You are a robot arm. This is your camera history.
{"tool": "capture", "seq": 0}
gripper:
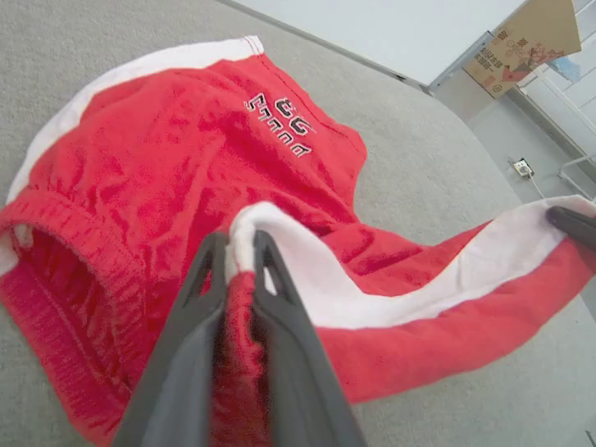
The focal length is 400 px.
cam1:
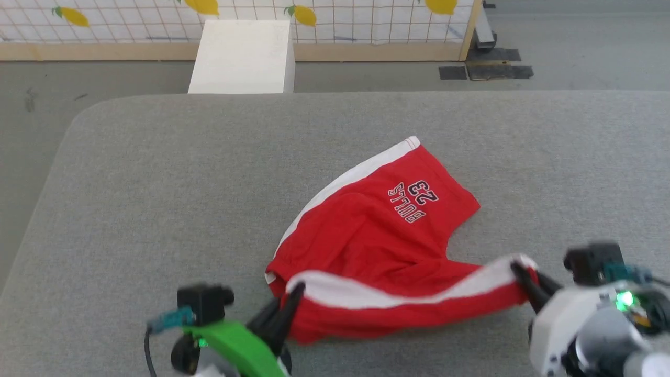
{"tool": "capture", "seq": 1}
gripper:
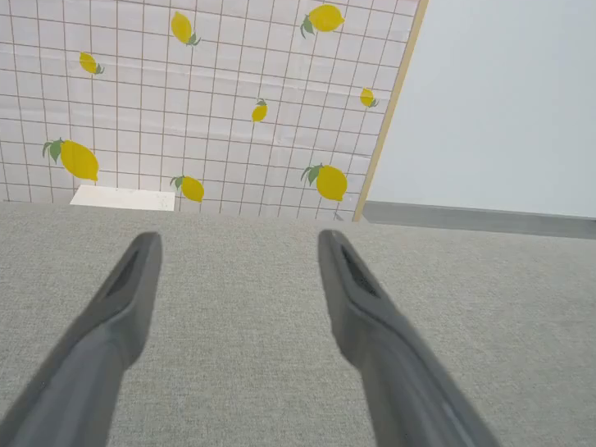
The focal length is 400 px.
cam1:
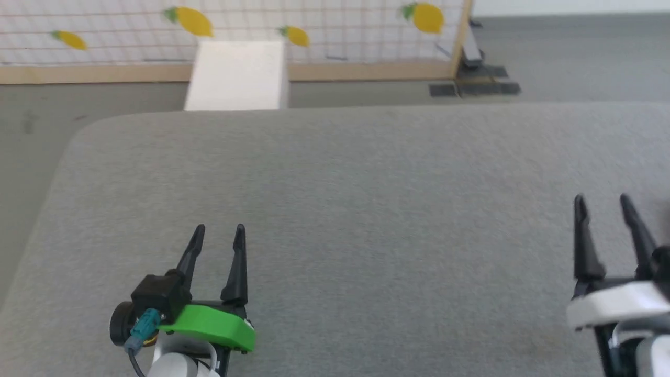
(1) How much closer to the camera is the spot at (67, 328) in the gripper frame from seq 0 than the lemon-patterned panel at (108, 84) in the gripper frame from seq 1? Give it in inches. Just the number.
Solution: 24.3
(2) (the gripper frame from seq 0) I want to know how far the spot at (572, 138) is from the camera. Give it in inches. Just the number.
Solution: 131.5
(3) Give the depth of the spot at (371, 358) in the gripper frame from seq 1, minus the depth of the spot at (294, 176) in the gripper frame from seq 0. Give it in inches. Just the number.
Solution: -7.0
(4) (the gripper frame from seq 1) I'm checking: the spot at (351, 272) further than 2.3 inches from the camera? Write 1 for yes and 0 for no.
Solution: 1
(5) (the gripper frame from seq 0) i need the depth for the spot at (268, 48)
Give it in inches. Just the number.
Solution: 15.5
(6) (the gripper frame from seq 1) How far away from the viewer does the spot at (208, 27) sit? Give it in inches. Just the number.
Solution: 29.9
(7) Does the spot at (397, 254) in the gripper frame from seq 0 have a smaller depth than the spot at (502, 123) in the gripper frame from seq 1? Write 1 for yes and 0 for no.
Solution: 1
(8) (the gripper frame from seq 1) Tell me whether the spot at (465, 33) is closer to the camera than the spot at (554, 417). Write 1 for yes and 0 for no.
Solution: 0
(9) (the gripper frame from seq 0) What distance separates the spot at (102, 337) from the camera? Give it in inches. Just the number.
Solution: 5.7
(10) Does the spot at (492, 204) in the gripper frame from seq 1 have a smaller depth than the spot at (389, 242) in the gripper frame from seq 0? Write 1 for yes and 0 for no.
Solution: 0
